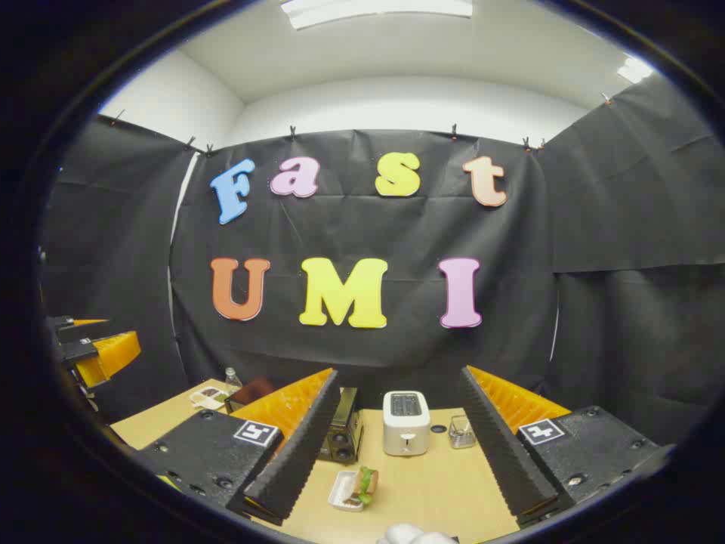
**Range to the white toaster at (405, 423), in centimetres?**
50.0 cm

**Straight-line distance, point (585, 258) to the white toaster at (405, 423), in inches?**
33.2 in

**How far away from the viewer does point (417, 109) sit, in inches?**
40.3 in

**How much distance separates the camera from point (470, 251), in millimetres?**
879 mm

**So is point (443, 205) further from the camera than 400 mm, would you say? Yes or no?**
Yes

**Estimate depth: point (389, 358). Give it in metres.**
0.881 m

